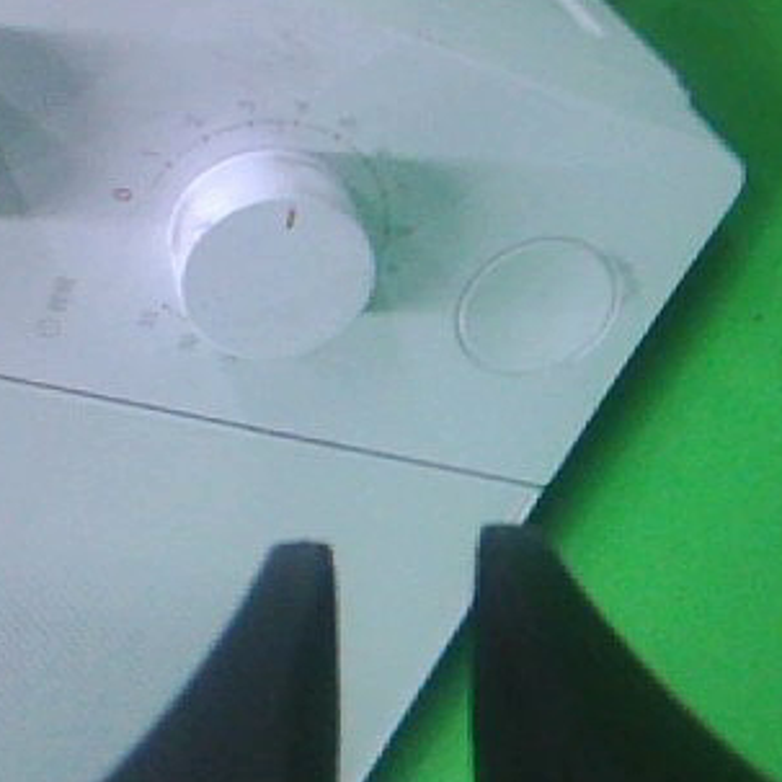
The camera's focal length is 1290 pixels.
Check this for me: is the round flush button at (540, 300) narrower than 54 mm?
yes
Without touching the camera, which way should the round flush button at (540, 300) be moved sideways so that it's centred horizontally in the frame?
left
